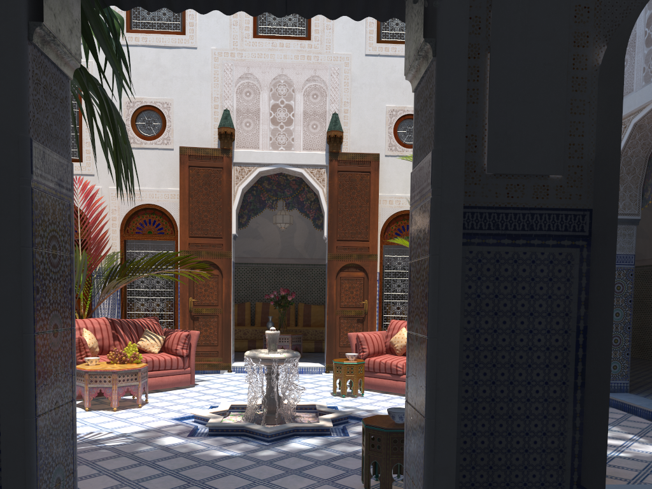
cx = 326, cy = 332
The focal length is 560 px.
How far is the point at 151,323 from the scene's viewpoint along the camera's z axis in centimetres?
556

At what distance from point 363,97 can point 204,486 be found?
5.13 meters

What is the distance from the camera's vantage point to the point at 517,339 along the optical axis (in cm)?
186

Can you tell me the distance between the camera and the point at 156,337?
5.41 m

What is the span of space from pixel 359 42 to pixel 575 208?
17.4 feet

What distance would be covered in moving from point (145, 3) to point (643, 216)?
7678mm

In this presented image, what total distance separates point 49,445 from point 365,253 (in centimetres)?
507

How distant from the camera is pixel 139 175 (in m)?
6.24

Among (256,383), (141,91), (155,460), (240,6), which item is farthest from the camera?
(141,91)

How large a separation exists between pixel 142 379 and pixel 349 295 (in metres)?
2.72

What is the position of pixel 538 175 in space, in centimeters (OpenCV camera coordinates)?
(70, -52, 183)

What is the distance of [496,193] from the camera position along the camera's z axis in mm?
1829

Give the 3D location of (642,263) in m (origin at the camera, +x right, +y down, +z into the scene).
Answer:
(4.51, -0.99, 7.96)

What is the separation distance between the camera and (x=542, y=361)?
1872 mm

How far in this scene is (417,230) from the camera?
67.3 inches

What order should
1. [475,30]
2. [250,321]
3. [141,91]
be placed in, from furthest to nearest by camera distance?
[250,321], [141,91], [475,30]

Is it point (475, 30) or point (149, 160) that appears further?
point (149, 160)

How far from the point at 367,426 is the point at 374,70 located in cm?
510

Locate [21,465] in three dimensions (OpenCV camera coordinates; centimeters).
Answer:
(-83, 36, 151)

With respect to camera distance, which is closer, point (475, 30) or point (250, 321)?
point (475, 30)

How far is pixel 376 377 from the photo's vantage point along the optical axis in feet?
17.4

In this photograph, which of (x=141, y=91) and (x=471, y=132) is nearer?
(x=471, y=132)

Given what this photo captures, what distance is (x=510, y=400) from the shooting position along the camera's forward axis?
73.8 inches
